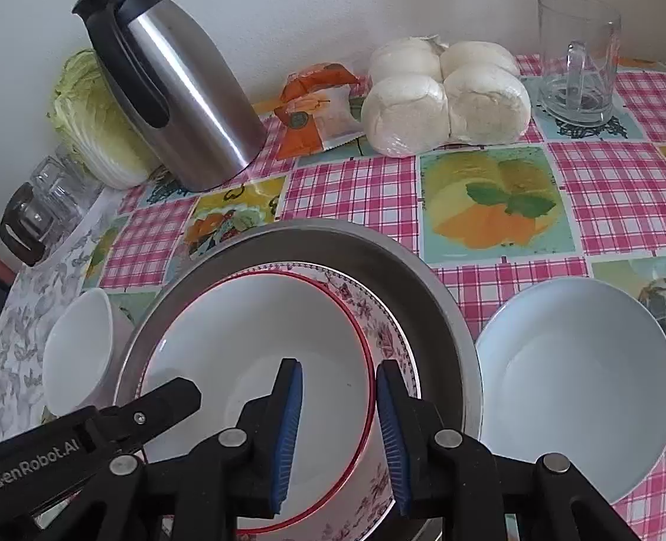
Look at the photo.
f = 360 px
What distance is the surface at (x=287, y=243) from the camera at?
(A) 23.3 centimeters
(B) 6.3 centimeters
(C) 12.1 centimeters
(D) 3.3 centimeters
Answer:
A
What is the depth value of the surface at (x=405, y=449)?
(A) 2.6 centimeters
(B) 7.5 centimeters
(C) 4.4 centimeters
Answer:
B
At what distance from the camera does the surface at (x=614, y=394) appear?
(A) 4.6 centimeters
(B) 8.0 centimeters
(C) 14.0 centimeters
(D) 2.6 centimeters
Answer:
C
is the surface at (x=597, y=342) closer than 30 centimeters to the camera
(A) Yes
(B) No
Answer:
A
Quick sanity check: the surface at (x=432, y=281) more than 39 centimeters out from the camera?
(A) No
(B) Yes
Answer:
A
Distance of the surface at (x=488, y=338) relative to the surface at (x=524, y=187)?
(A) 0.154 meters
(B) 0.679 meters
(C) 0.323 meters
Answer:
A
